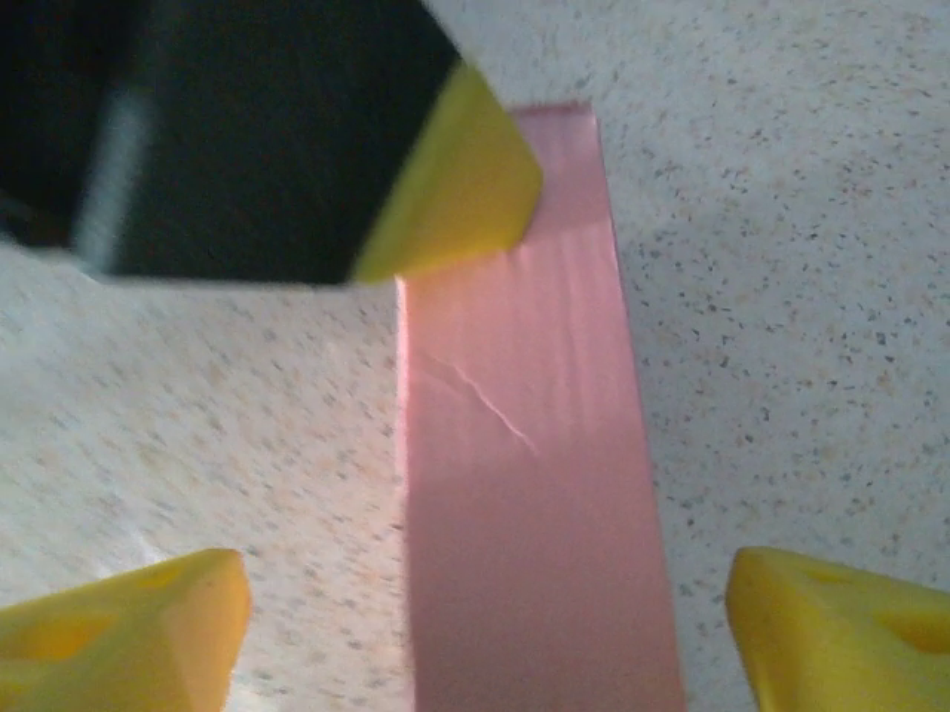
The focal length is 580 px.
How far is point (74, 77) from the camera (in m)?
0.068
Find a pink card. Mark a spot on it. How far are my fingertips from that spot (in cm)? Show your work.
Where the fingertips would meet: at (485, 577), depth ≈ 9.3 cm
Pink card: at (542, 604), depth ≈ 8.8 cm
Forward = object depth − fingertip depth = 8.8 − 9.3 = -0.5 cm
Right of the fingertips ≈ 0.9 cm
Down from the fingertips ≈ 0.2 cm
Total distance = √(forward² + right² + down²) = √((-0.5)² + 0.9² + 0.2²) = 1.0 cm
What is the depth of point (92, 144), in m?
0.073
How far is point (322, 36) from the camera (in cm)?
6.4
